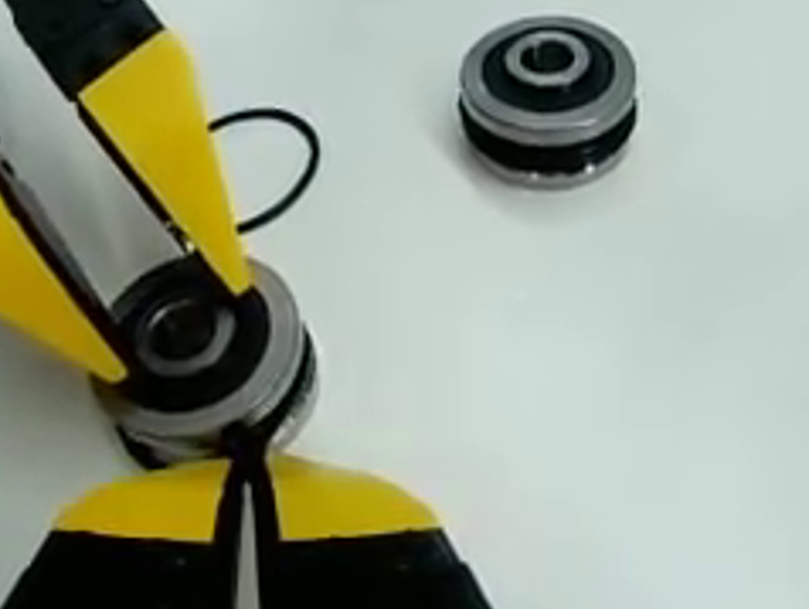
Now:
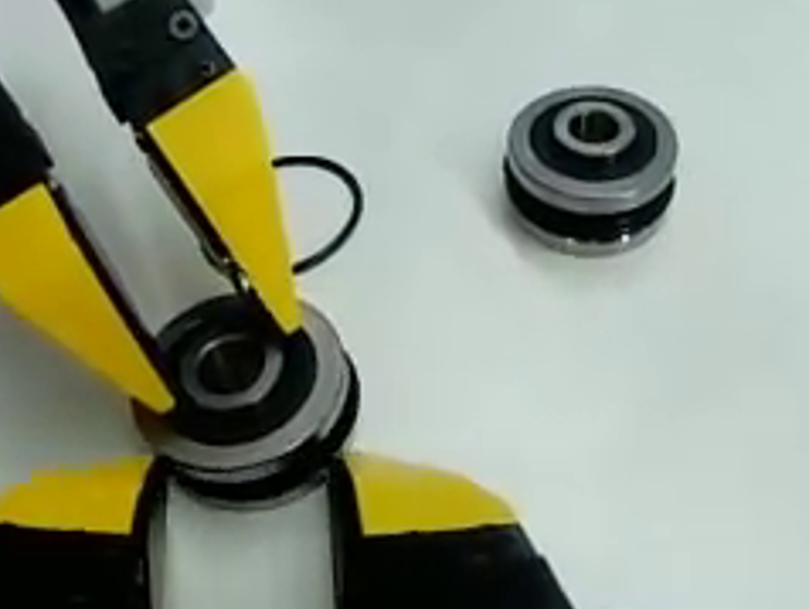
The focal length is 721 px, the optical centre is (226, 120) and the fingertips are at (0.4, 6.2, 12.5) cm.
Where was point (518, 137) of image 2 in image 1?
[470, 74]
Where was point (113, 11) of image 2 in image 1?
out of view
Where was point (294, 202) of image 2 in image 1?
[236, 159]
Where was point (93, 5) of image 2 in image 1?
out of view
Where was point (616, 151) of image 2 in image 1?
[572, 80]
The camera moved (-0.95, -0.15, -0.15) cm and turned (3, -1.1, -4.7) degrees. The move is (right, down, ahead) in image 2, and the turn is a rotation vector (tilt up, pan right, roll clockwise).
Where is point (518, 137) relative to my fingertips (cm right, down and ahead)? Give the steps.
Match in image 1: (470, 74)
Lens distortion: too large to triangulate
Estimated depth: about 15.9 cm
Right of the camera: about 6.8 cm
Down from the camera: about 0.4 cm
Offset = (right, down, depth) - fingertips = (6.8, 0.4, 15.9) - (0.4, 6.2, 12.5) = (6.4, -5.8, 3.4) cm
Is that point where the fingertips would close? no
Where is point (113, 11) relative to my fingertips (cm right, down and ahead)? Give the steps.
Match in image 1: out of view, so can't triangulate
Estimated depth: about 13.1 cm
Right of the camera = (x - centre x) * depth / focal length = (113 - 226) * 13.1 / 721 = -2.1 cm
Down from the camera = (y - centre y) * depth / focal length = (11 - 120) * 13.1 / 721 = -2.0 cm
Offset = (right, down, depth) - fingertips = (-2.1, -2.0, 13.1) - (0.4, 6.2, 12.5) = (-2.5, -8.2, 0.6) cm
Is that point where the fingertips would close? no
